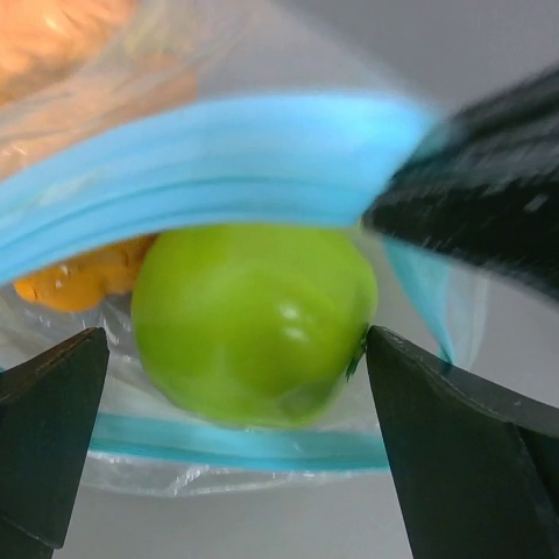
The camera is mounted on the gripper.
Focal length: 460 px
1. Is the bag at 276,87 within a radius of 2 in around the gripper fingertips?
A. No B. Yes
A
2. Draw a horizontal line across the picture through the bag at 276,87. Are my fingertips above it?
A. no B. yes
A
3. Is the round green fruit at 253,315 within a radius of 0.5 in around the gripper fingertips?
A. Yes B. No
B
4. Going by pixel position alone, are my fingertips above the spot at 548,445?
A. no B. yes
B
